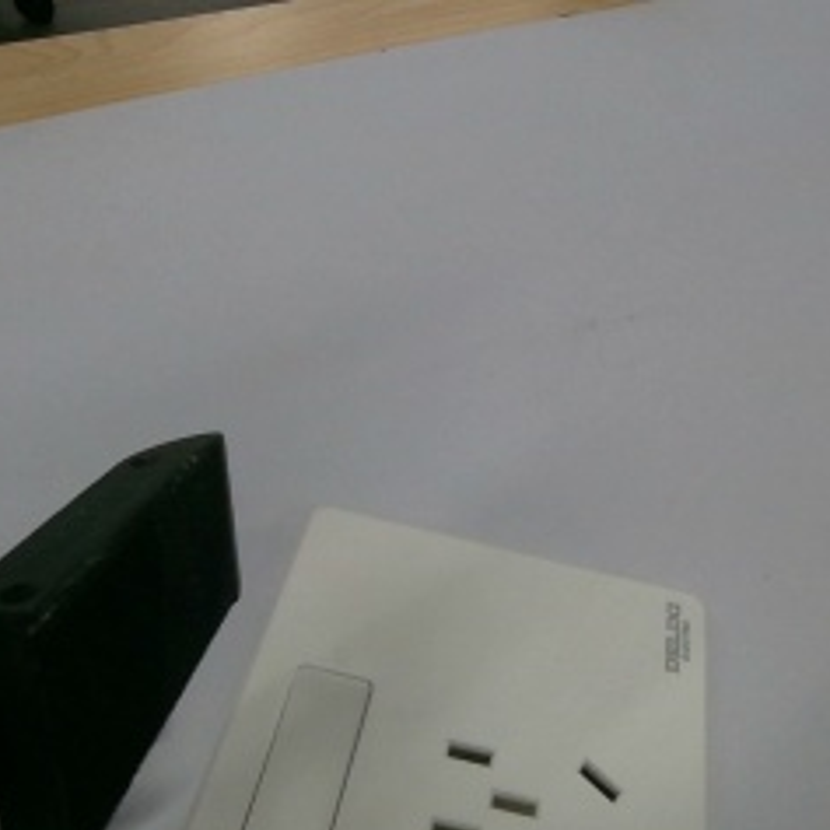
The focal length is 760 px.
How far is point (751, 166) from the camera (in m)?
0.311
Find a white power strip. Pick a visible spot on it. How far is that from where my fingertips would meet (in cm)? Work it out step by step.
Where the fingertips would meet: at (545, 471), depth ≈ 11.4 cm
White power strip: at (474, 719), depth ≈ 13.6 cm
Forward = object depth - fingertip depth = 13.6 - 11.4 = 2.2 cm
Right of the fingertips ≈ -1.1 cm
Down from the fingertips ≈ 4.6 cm
Straight-line distance = √(forward² + right² + down²) = √(2.2² + (-1.1)² + 4.6²) = 5.2 cm
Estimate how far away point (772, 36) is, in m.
0.394
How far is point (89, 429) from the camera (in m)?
0.191
